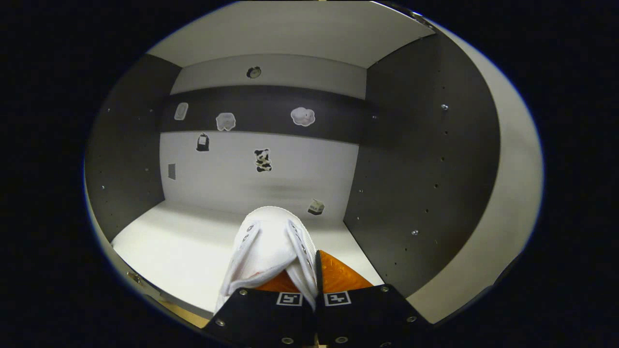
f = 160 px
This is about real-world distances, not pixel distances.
| pixel <252, 175> to pixel <294, 198> straight line | 4 in |
| depth to pixel <214, 253> | 8 in |
| nearest to cam (pixel <376, 84>|pixel <294, 198>) | Pixel <376, 84> |
